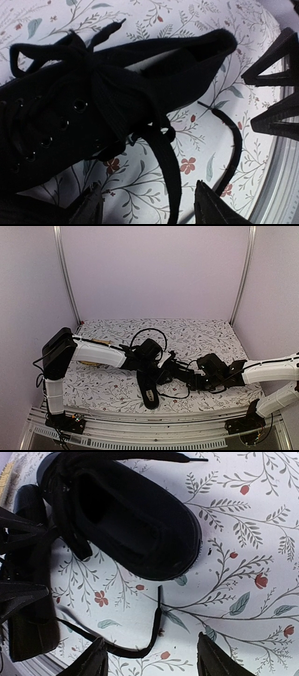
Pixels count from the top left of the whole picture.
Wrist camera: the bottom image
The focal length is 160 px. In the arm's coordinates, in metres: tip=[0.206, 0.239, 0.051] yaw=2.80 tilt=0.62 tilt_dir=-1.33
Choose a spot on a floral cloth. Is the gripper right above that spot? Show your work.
Floral cloth: pixel (243, 545)
Going straight down, the gripper lands at: (169, 624)
Gap right in the image ≈ 0.065 m
Gap up in the image ≈ 0.065 m
Image right, in the arm's axes = (cos(yaw), sin(yaw)) = (cos(2.80), sin(2.80)) = (-0.942, 0.335)
Image up, in the arm's axes = (-sin(yaw), cos(yaw)) = (-0.335, -0.942)
Move = gap right × image right + gap up × image up = 0.065 × (-0.942, 0.335) + 0.065 × (-0.335, -0.942) = (-0.083, -0.039) m
Goal = tip + move = (0.206, 0.239) + (-0.083, -0.039) = (0.123, 0.200) m
Distance to move = √((-0.083)² + (-0.039)²) = 0.092 m
Lined up (within 0.02 m)? 0.092 ≥ 0.02, so no
